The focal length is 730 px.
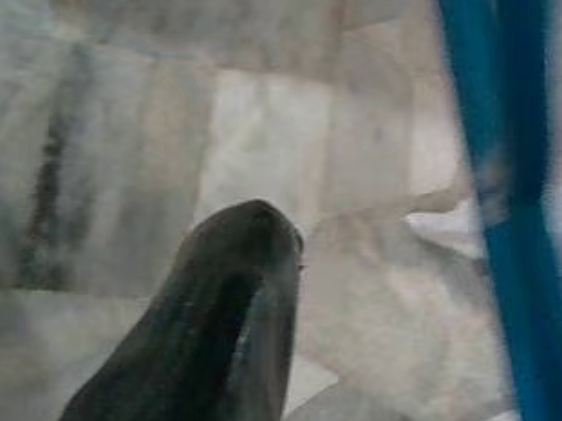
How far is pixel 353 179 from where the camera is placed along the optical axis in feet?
3.08

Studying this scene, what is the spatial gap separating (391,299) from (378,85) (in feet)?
0.93

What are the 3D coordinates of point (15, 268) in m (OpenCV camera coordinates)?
(-0.256, 0.058, 0.768)

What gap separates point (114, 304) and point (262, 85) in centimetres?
31.1

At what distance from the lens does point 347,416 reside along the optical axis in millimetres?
888

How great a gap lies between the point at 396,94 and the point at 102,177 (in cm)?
40.2

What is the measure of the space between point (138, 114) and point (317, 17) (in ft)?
0.89

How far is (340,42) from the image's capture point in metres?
0.96

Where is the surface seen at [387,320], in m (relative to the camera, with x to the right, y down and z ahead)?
(0.137, 0.142, 0.932)

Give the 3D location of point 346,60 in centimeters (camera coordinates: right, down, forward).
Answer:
(8.6, -19.5, 96.3)

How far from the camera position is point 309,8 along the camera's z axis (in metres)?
0.95

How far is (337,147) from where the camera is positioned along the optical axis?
0.94 meters

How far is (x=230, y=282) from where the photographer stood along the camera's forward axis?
0.07 meters

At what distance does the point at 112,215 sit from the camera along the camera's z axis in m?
0.81

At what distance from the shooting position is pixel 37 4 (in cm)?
81.6

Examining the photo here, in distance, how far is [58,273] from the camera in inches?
30.83

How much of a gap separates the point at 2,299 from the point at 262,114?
0.35 meters

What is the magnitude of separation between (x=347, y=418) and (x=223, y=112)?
395mm
